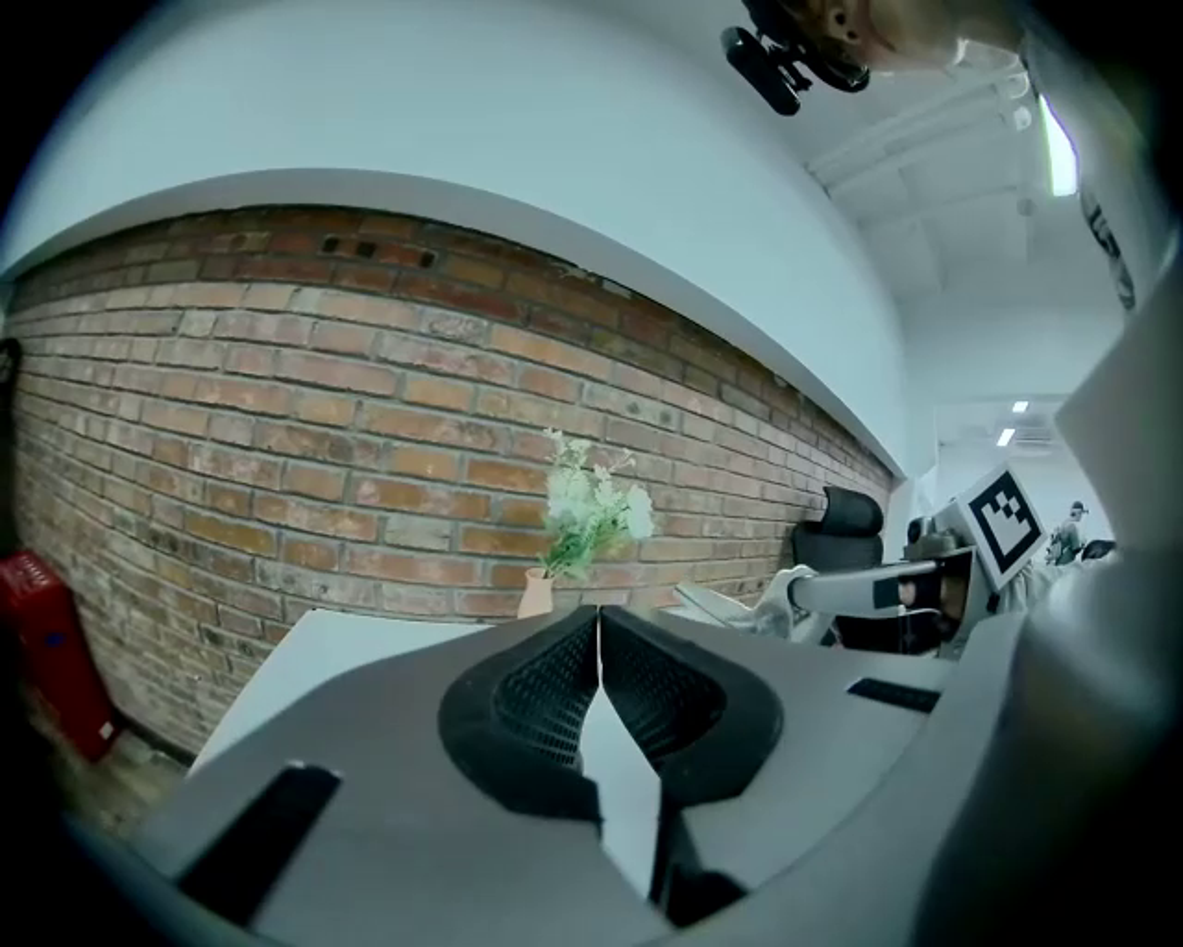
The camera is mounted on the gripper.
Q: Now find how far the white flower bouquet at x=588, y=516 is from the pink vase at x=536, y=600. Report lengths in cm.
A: 16.2 cm
